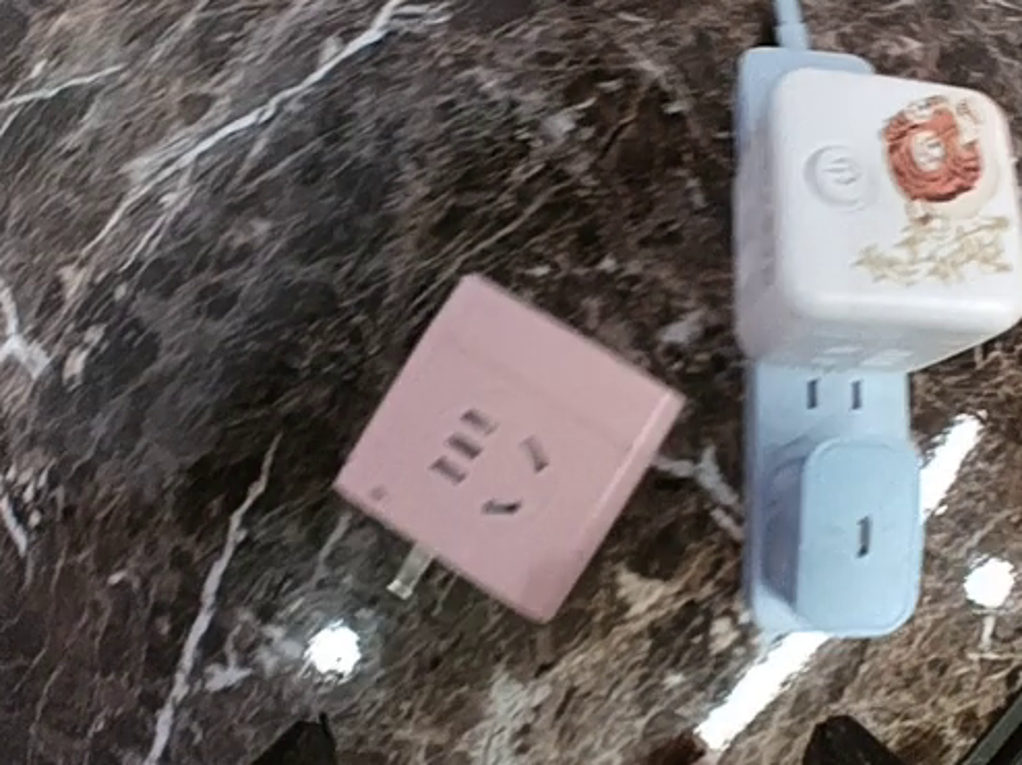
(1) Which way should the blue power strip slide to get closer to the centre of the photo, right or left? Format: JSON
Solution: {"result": "left"}
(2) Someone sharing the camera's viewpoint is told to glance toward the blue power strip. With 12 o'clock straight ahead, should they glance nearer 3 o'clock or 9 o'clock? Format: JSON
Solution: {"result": "3 o'clock"}
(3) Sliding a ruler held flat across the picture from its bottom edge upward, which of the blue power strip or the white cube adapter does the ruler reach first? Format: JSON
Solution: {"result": "the blue power strip"}
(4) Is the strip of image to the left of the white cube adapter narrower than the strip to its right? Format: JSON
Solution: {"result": "no"}
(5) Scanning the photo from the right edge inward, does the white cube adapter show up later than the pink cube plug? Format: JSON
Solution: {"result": "no"}
